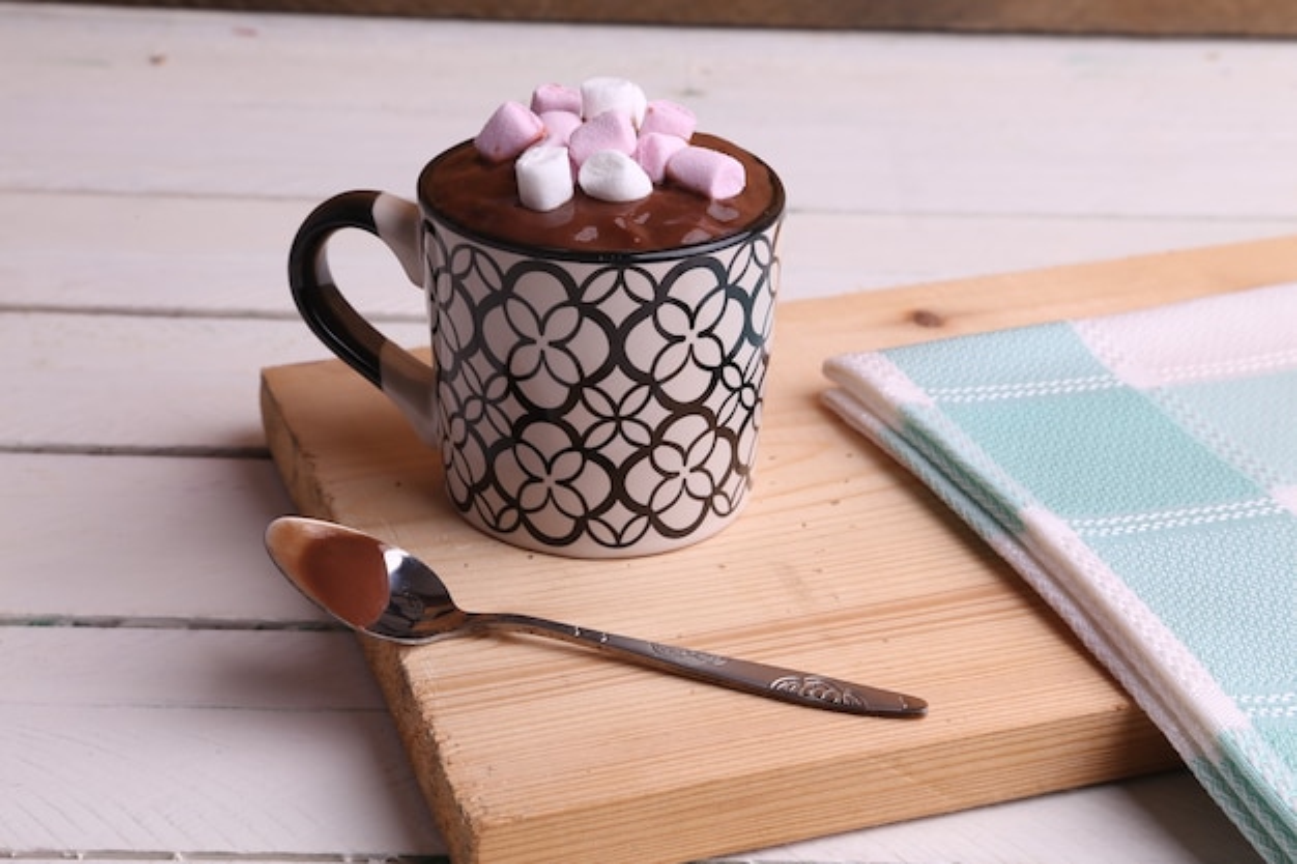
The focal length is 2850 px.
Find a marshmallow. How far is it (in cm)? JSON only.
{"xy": [707, 173], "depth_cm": 62.4}
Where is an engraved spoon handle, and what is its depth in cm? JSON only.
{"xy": [722, 668], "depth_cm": 60.6}
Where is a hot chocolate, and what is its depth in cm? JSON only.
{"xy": [614, 204], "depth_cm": 62.1}
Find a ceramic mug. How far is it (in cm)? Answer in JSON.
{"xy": [568, 373], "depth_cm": 62.4}
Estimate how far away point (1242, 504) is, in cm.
65.4
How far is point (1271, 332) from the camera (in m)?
0.728
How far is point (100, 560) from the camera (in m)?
0.680
